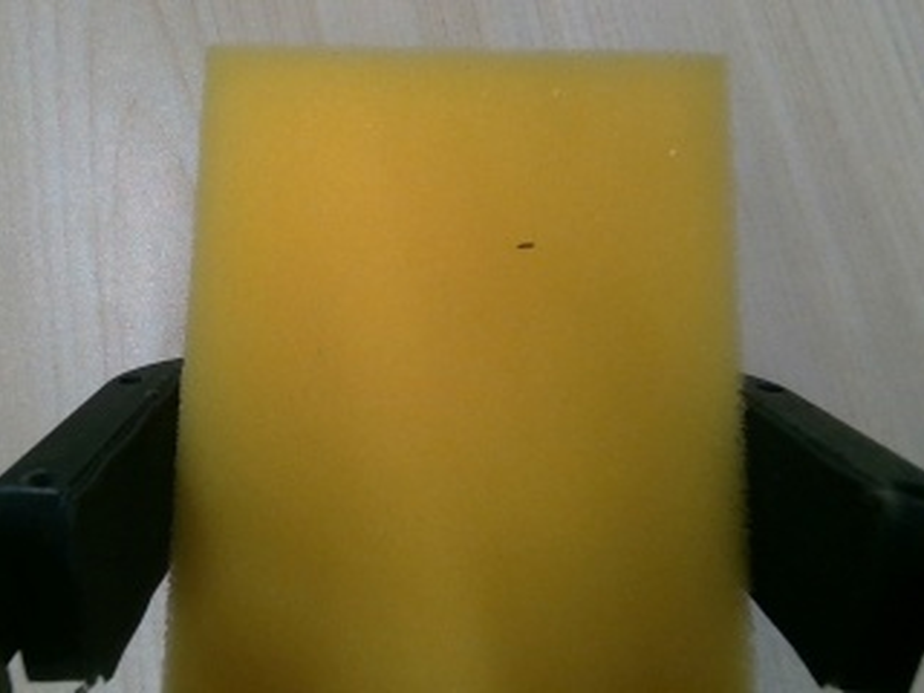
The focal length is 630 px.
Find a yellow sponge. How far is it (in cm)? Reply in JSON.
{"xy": [457, 483], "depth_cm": 6.6}
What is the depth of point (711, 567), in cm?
6.8
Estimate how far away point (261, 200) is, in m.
0.068
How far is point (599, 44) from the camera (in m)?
0.118
